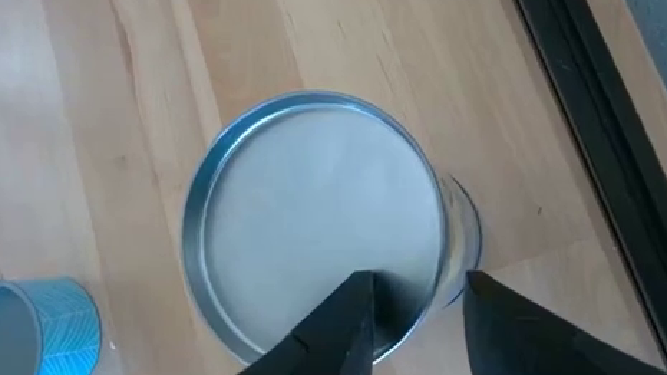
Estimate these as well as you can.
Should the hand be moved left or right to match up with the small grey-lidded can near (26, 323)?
Left.

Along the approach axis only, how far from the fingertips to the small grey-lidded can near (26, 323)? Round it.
About 10 centimeters.

